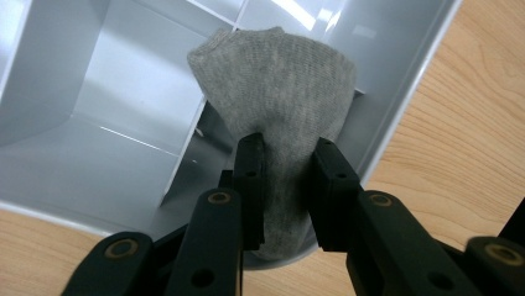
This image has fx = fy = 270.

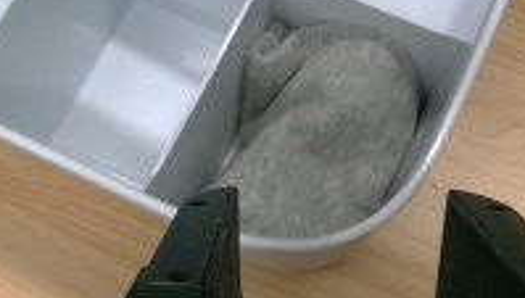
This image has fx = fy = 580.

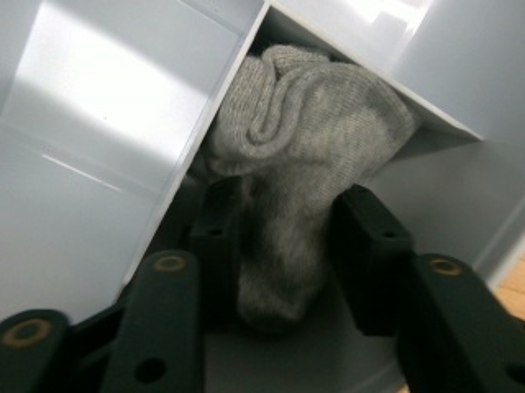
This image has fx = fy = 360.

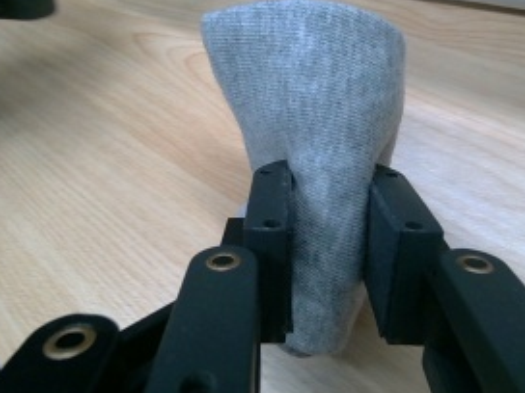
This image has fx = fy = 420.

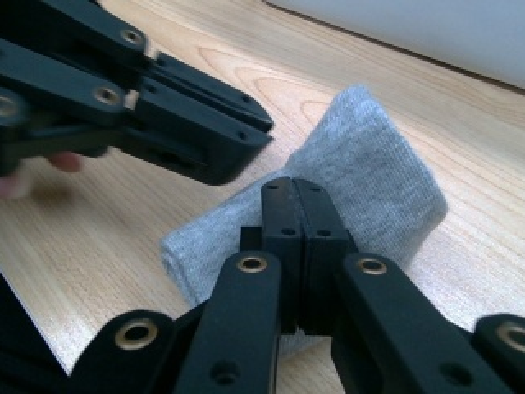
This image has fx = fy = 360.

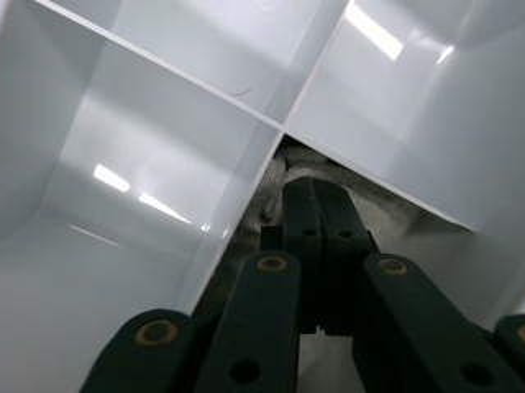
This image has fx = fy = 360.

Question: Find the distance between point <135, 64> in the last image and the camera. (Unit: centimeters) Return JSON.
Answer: {"value_cm": 12.9}

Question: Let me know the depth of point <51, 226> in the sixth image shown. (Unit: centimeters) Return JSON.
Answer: {"value_cm": 13.7}

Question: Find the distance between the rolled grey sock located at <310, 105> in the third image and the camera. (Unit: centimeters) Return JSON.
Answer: {"value_cm": 8.9}

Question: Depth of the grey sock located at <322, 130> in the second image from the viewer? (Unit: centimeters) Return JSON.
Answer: {"value_cm": 16.8}

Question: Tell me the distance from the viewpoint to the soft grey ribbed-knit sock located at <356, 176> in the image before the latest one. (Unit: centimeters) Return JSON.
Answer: {"value_cm": 8.4}

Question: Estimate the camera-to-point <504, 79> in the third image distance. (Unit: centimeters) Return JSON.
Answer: {"value_cm": 9.0}

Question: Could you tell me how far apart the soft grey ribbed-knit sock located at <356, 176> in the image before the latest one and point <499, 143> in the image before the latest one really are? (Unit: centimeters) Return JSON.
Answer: {"value_cm": 9.8}

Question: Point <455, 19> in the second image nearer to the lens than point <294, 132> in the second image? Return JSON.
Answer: {"value": false}

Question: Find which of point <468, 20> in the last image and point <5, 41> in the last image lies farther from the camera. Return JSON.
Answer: {"value": "point <468, 20> in the last image"}

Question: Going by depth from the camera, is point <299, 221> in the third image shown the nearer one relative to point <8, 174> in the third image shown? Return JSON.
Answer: {"value": true}

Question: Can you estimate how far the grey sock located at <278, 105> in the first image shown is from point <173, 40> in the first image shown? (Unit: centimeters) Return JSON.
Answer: {"value_cm": 9.2}

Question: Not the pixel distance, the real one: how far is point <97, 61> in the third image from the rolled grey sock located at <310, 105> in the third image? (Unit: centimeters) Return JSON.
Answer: {"value_cm": 7.8}

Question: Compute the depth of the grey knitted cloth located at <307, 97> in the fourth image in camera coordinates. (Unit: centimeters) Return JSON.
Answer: {"value_cm": 7.7}

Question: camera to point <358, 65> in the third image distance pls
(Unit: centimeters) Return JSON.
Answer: {"value_cm": 7.7}

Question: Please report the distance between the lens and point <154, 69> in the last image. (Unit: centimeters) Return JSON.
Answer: {"value_cm": 13.0}

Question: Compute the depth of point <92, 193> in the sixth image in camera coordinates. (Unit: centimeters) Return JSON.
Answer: {"value_cm": 14.0}

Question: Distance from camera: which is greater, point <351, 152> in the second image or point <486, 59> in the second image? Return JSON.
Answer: {"value": "point <486, 59> in the second image"}

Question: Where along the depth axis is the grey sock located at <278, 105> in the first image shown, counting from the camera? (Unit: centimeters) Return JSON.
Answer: {"value_cm": 8.5}

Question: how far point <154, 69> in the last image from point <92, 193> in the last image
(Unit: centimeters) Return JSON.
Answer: {"value_cm": 5.3}

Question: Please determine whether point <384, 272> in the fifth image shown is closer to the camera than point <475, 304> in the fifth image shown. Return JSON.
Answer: {"value": true}

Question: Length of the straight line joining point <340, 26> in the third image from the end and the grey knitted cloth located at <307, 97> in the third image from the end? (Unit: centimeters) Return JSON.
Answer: {"value_cm": 1.4}

